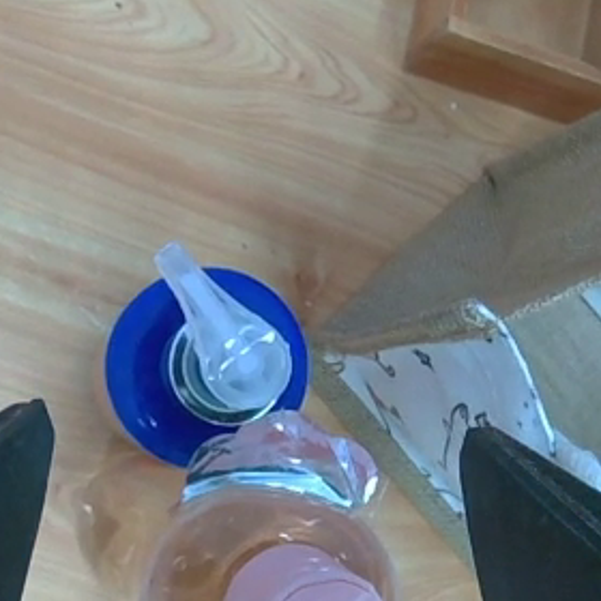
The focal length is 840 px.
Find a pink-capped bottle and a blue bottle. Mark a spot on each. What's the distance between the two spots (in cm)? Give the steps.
Pink-capped bottle: pixel (271, 569), depth ≈ 17.1 cm
Blue bottle: pixel (209, 344), depth ≈ 18.0 cm
Difference in the image plane ≈ 4.8 cm
Depth difference = 18.0 − 17.1 = 0.9 cm
Straight-line distance = √(difference in the image plane² + depth difference²) = √(4.8² + 0.9²) = 4.9 cm
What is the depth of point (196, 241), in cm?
36.4
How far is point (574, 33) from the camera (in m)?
0.410
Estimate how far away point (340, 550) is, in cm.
18.7
